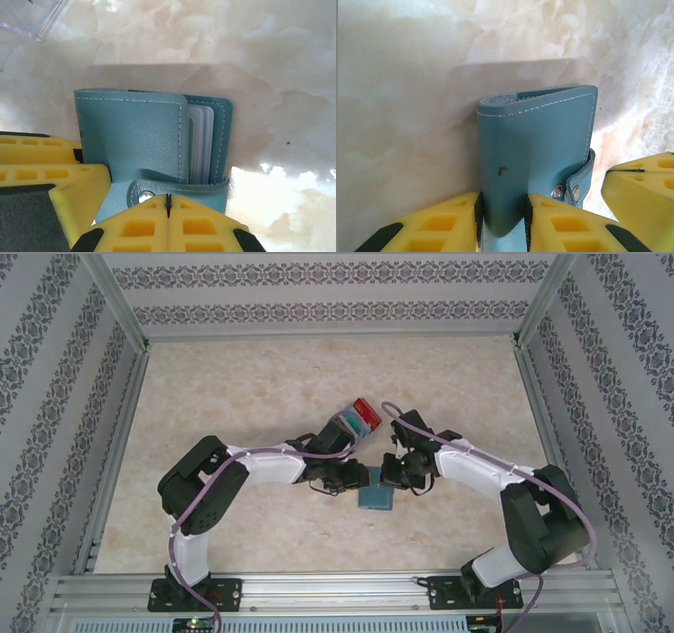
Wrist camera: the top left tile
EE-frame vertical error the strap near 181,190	5 mm up
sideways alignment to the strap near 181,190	6 mm to the right
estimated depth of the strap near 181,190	95 mm
